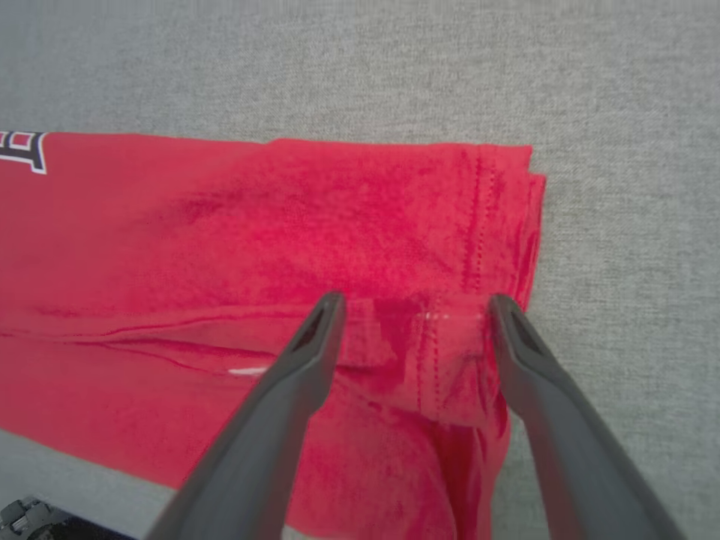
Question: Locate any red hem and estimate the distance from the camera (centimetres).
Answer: (x=479, y=226), 11.6 cm

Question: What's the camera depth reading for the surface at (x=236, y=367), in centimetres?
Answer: From where the picture was taken, the surface at (x=236, y=367) is about 14.9 cm away.

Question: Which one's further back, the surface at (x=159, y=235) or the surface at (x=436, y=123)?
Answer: Between the surface at (x=436, y=123) and the surface at (x=159, y=235), the one that lies farther from the camera is the surface at (x=159, y=235).

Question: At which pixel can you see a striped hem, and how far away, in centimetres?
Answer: This image doesn't seem to have a striped hem in it.

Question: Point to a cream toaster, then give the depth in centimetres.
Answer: I'd need a view that shows the cream toaster, and this one doesn't.

